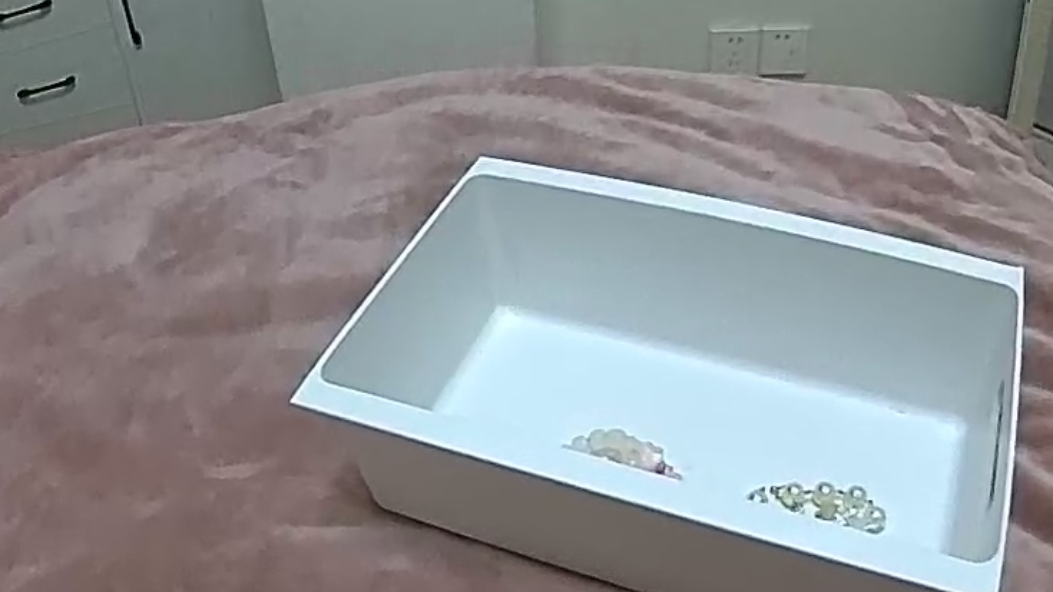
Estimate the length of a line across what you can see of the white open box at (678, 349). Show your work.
Actual size ≈ 19.1 cm
Opposite edges: (625, 589), (712, 197)
Size in the image = sqrt((712 - 625)^2 + (589 - 197)^2) = 402 px
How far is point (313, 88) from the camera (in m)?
1.193
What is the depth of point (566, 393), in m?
0.477
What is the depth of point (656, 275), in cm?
45.6
